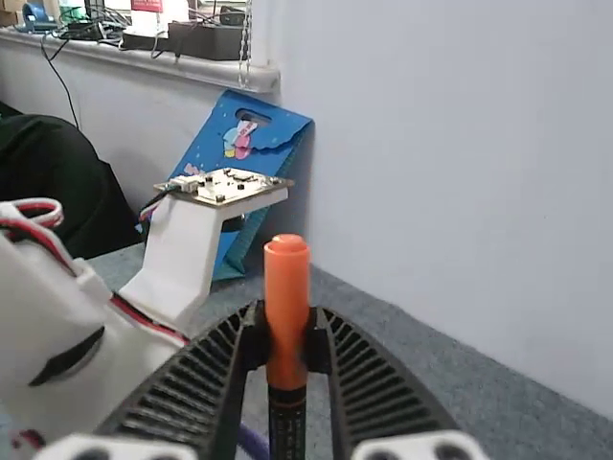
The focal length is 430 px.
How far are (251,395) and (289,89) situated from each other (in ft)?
1.334

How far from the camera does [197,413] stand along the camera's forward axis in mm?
83

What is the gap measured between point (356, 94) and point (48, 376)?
486 mm

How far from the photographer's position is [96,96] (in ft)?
3.613

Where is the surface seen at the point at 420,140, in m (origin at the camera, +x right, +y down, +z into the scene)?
(0.117, -0.102, 0.489)

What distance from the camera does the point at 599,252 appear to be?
0.393m

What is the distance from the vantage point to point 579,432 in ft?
1.342

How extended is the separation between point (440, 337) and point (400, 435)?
0.473m

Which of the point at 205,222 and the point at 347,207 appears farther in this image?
the point at 347,207

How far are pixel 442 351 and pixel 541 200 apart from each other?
201 mm

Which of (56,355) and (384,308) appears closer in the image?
(56,355)

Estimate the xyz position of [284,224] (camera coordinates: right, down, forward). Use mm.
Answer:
(-51, -9, 686)

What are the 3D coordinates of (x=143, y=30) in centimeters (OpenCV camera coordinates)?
(-36.0, -41.5, 89.8)

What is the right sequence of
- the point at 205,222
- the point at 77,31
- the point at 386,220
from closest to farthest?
1. the point at 205,222
2. the point at 386,220
3. the point at 77,31

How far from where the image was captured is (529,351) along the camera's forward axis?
462mm

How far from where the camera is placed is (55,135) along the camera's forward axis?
83.5cm

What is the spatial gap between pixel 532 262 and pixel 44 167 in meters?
0.840

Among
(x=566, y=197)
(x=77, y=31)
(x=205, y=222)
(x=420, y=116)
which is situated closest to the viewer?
(x=205, y=222)

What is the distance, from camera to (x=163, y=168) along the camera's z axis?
96.2 cm

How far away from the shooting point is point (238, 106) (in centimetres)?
67.2

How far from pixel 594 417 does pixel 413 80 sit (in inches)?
15.45

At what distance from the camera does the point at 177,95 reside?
2.774 ft

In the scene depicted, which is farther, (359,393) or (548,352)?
(548,352)
